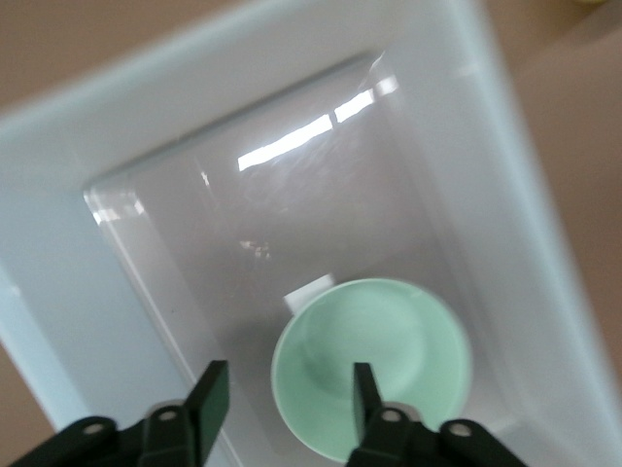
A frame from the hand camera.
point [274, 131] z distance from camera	25.7 cm
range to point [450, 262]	27.6 cm
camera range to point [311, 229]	26.9 cm
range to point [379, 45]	24.5 cm
